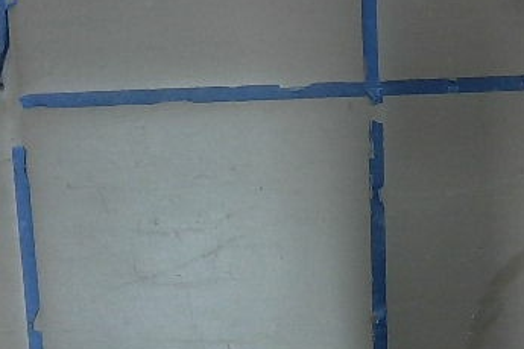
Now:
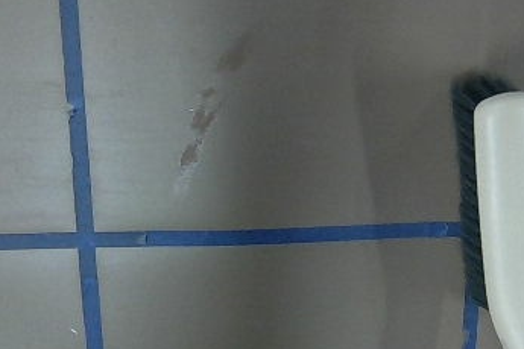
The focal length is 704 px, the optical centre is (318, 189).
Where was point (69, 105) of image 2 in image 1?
[373, 314]
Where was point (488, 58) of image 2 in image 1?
out of view
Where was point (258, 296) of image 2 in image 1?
out of view
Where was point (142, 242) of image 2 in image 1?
out of view
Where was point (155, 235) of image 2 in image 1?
out of view
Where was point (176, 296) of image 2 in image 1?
out of view
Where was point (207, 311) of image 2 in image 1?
out of view
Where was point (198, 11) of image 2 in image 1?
[481, 237]
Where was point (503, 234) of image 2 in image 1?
out of view
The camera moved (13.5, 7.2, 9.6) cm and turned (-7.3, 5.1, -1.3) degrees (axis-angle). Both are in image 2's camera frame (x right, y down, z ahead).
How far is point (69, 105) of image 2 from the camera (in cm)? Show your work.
Match in image 1: (373, 314)
Lens distortion: small
Corrected for the turn = (373, 314) rotated by (7.3, -5.1, 1.3) degrees = (308, 223)
Disparity in x = 308 - 69 = 239 px
Pixels from centre = 308 - 318 = -10 px
Depth = (focal length · move right - pixels from centre · move ahead) / disparity = (704 · 13.5 - (-10) · 9.6) / 239 = (9504 - (-96)) / 239 = 9600 / 239 = 40.2 cm
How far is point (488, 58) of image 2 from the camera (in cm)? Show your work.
Match in image 1: out of view, so can't triangulate
Depth by eye ≈ 41.4 cm
